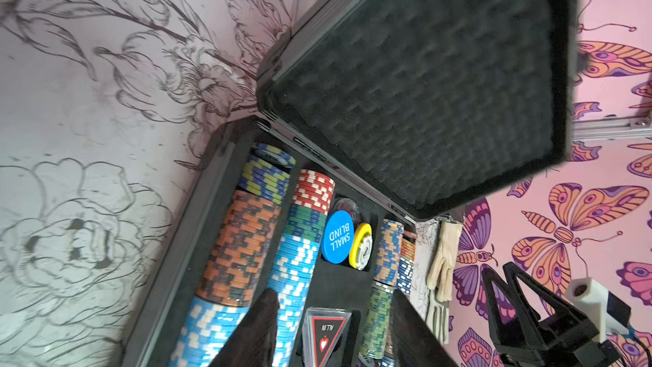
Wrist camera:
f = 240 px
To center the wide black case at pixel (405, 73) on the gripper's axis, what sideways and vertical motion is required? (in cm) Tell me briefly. Shift 6.1 cm right and 5.9 cm up.
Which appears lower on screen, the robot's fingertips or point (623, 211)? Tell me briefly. In the image, the robot's fingertips appear lower than point (623, 211).
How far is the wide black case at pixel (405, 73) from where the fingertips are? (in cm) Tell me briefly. Around 17.9 cm, I'd say.
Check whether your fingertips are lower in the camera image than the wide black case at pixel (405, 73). Yes.
